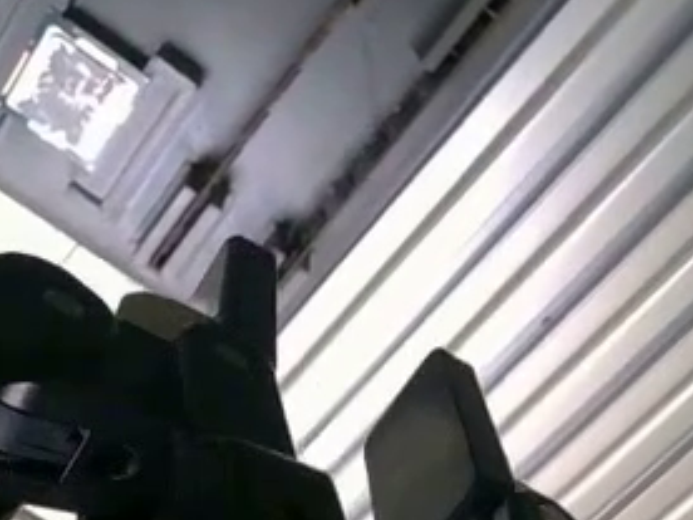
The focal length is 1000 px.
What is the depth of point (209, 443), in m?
0.096
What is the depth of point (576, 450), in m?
0.394
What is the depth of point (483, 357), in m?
0.376
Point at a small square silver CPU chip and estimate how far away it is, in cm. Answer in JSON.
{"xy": [71, 89], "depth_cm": 31.4}
